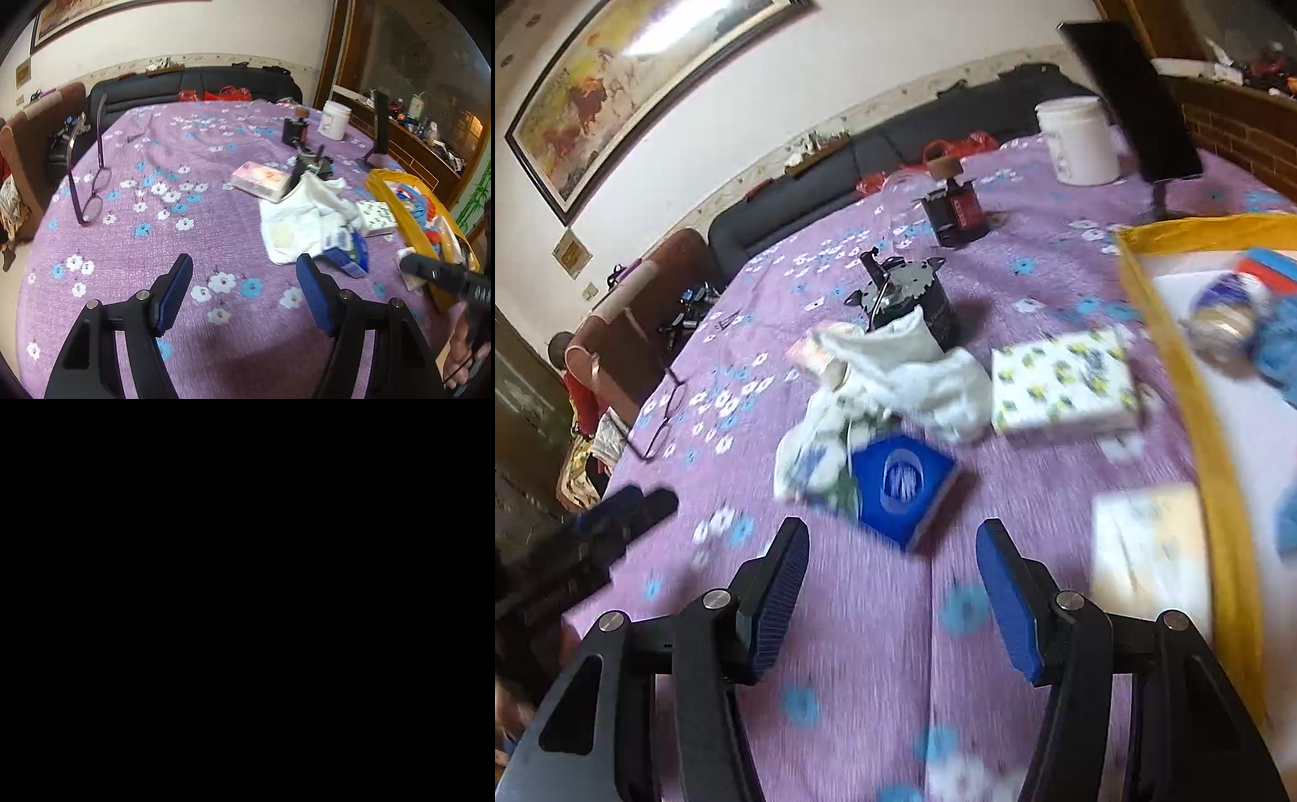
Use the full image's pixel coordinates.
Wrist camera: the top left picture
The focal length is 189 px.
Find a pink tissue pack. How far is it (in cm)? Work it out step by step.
Pixel: (261, 180)
Opposite edges: (235, 170), (282, 189)
Apparent size = √((282 - 235)² + (189 - 170)²) = 51 px
Actual size ≈ 7.4 cm
Distance = focal length · actual size / apparent size = 189 · 7.4 / 51 = 27.4 cm
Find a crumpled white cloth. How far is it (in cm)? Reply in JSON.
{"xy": [307, 214], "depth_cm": 22.4}
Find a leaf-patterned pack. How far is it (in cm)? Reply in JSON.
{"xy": [377, 217], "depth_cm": 23.6}
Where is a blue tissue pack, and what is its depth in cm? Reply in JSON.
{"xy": [347, 258], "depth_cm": 16.9}
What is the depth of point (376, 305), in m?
0.063
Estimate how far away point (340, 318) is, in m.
0.061
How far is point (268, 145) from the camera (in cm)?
39.1
